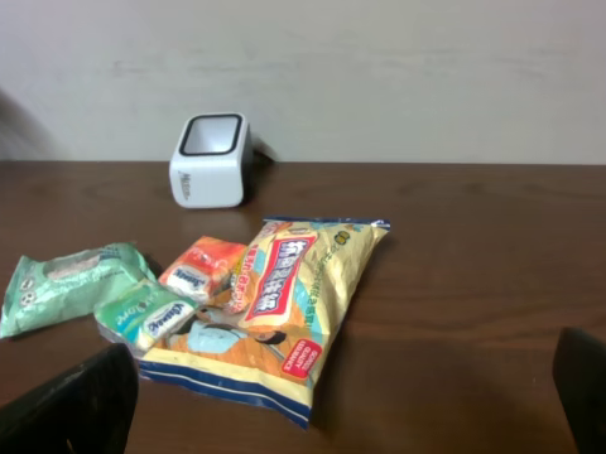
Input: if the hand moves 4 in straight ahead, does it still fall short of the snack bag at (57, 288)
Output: Yes
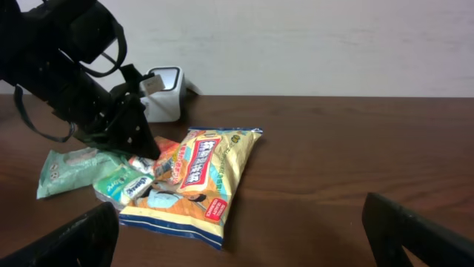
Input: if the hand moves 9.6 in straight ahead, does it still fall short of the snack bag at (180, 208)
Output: No
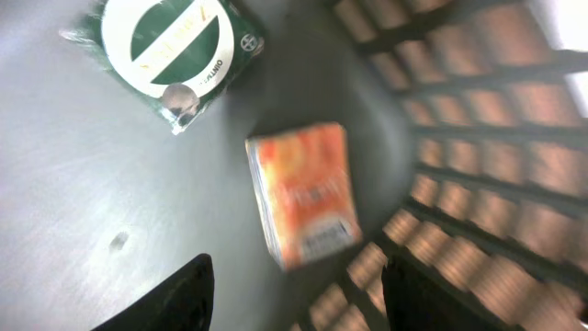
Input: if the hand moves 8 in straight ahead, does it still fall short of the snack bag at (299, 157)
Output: No
